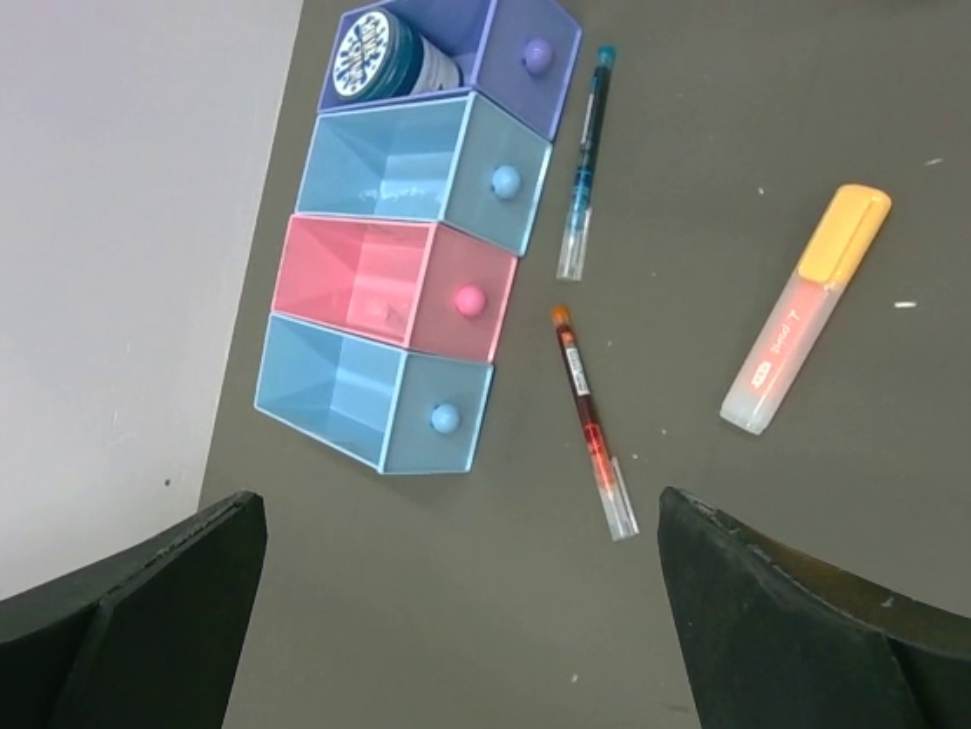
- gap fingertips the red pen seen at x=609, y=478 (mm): 241
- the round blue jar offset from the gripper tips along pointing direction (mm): 385
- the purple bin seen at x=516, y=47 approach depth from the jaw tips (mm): 338
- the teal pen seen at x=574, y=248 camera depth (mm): 406
